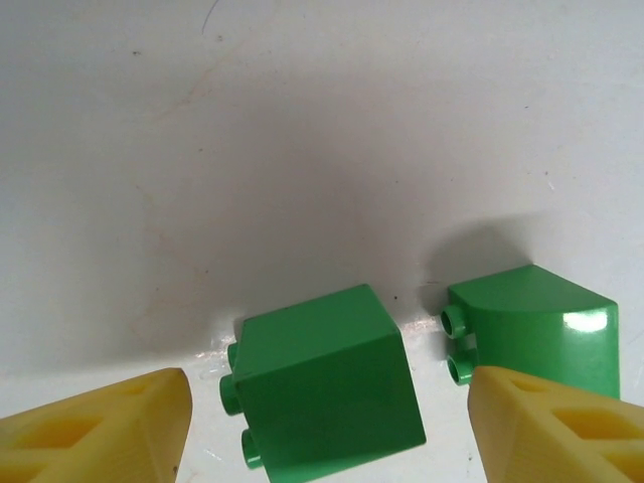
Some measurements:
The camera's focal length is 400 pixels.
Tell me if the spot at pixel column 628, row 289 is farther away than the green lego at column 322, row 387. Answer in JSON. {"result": true}
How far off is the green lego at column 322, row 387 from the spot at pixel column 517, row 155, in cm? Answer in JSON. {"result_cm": 8.5}
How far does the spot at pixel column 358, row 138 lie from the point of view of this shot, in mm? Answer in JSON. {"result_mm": 108}
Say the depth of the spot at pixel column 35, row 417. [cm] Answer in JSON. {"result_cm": 6.9}
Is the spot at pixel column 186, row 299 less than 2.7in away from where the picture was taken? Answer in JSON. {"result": false}
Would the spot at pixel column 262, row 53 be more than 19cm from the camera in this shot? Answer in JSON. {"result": false}
